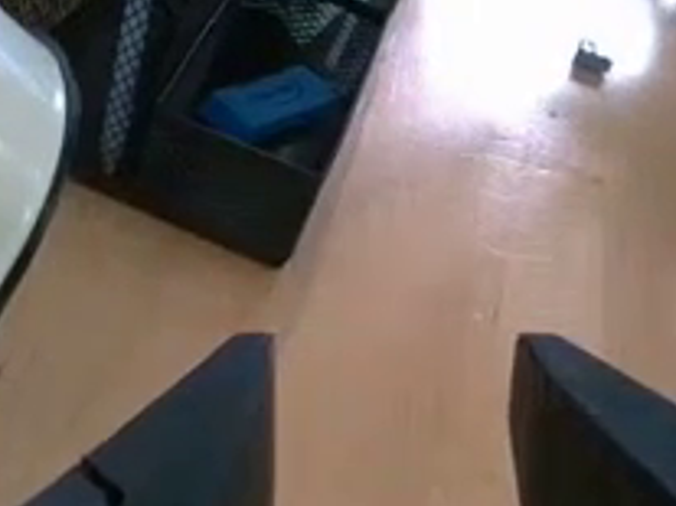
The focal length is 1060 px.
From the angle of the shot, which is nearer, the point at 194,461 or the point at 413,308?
the point at 194,461

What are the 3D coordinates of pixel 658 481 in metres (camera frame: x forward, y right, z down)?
(0.074, 0.021, 0.015)

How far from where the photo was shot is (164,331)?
290 mm

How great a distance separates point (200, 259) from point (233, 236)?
12 mm

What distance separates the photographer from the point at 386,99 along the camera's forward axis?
40.7cm

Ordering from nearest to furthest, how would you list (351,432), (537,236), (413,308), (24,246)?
(24,246), (351,432), (413,308), (537,236)

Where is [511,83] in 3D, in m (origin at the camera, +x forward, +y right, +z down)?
(0.445, 0.072, -0.071)

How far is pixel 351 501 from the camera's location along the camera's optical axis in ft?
0.892

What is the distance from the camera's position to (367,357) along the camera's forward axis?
1.013 feet

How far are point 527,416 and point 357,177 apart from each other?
27.2 cm

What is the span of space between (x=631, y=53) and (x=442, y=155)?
0.158m

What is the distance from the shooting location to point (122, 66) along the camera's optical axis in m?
0.296

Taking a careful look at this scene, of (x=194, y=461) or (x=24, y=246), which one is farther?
(x=24, y=246)

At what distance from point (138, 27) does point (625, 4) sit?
32.4 cm

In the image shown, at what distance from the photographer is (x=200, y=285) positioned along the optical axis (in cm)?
30.6

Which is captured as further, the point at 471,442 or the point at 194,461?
the point at 471,442

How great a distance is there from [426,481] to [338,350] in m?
0.046

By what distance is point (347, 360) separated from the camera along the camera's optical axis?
0.305 meters

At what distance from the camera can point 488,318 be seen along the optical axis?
1.108 feet

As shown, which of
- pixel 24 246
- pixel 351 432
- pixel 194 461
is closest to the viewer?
pixel 194 461

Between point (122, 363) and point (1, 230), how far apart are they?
0.384 feet

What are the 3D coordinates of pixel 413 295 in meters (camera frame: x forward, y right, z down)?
(0.333, 0.023, 0.013)

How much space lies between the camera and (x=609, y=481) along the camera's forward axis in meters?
0.080
